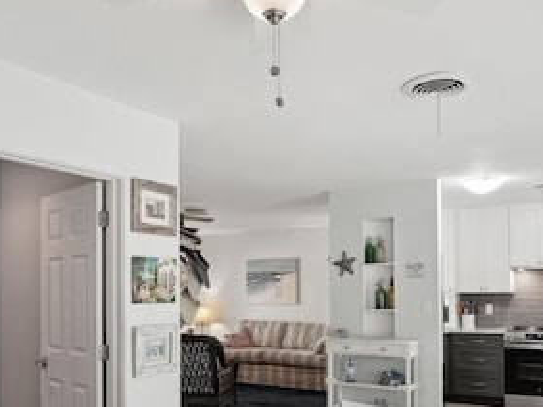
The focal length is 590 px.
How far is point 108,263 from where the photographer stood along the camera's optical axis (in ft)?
11.0

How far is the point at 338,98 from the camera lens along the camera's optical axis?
3.41m

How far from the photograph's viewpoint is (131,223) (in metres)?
3.40

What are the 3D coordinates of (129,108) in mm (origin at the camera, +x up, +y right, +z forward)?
(528, -820, 3477)

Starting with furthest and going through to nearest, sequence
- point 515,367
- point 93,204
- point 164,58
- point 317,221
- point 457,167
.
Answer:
1. point 317,221
2. point 515,367
3. point 457,167
4. point 93,204
5. point 164,58

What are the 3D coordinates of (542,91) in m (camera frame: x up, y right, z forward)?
(0.58, 1.45, 3.28)

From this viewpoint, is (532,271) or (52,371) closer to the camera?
(52,371)

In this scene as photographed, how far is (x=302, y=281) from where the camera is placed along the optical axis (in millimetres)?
9055

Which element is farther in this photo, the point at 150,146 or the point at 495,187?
the point at 495,187

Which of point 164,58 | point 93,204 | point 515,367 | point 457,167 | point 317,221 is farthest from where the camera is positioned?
point 317,221

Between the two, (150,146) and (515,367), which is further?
(515,367)

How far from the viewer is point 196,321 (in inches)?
379

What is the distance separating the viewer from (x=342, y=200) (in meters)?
6.22

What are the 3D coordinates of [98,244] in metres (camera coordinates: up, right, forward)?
(-0.25, -1.00, 3.39)

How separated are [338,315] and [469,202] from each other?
90.6 inches

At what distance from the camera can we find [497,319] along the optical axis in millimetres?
7330

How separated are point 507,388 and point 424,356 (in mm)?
1593

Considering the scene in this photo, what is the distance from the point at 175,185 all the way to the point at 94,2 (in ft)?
5.24

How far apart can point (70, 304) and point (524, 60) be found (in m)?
2.85

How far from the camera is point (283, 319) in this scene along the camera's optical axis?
9.12m

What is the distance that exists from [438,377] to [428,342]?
0.34m

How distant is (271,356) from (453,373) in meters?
2.54

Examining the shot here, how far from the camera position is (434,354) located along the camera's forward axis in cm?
549
